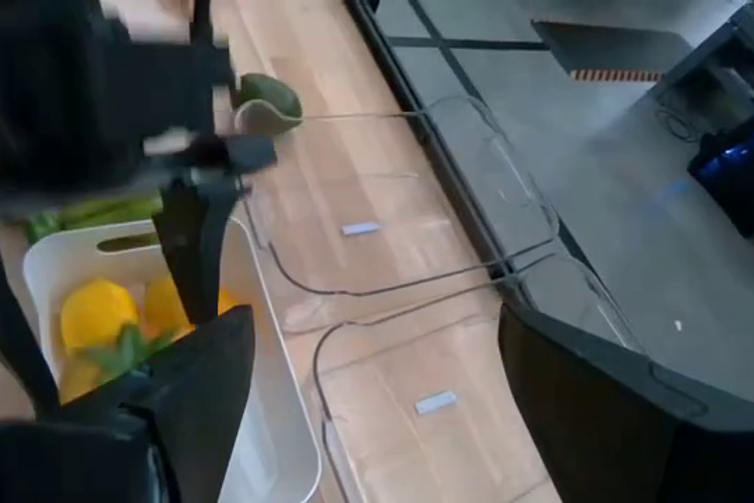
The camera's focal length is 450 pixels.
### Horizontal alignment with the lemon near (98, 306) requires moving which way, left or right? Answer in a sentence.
Relative to the end effector, the lemon near (98, 306) falls on the left.

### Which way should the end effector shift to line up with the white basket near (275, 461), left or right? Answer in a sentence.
Horizontally, the white basket is offset from the gripper to the left.

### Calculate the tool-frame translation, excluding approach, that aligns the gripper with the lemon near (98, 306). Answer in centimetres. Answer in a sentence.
The alignment correction needed for the lemon near (98, 306) in the gripper's frame is 16.1 centimetres left and 8.0 centimetres down.

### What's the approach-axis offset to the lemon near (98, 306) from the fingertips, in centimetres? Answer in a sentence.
The fingertips would come level with the lemon near (98, 306) after a forward move of 16.7 centimetres.

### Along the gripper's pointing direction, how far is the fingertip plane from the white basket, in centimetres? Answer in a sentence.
Along the tool axis, the white basket sits beyond the tool tip by 15.1 centimetres.

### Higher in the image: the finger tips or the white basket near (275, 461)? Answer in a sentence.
The finger tips are higher in the image.

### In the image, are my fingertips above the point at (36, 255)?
No.

